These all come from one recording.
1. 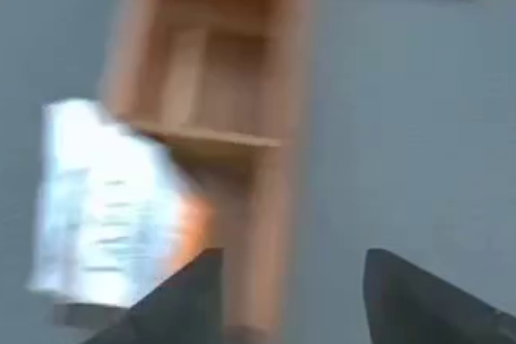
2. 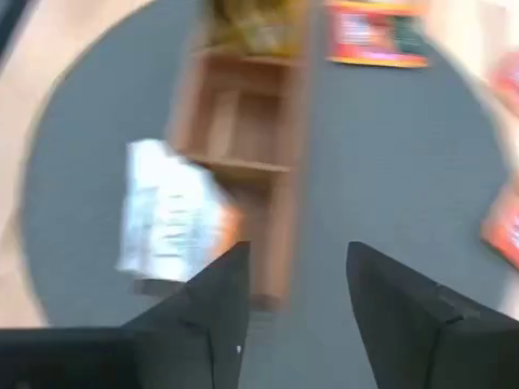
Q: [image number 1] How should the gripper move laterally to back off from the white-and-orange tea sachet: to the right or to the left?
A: right
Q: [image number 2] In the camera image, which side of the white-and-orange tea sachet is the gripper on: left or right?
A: right
